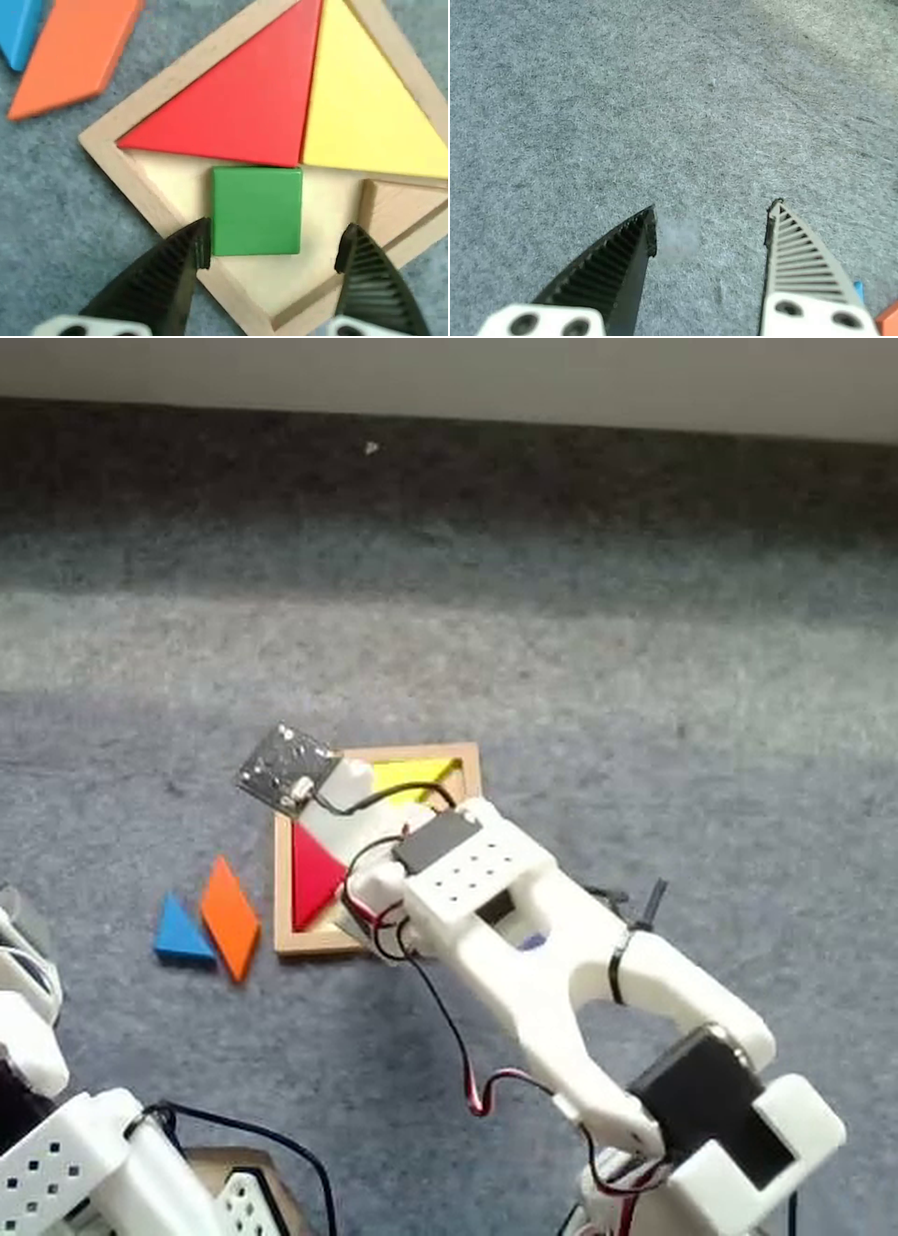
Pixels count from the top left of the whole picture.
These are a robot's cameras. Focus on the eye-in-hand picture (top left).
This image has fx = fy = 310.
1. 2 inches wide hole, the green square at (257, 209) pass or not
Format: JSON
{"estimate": true}
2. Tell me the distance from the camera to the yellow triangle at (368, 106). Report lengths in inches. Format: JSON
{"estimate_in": 5.1}
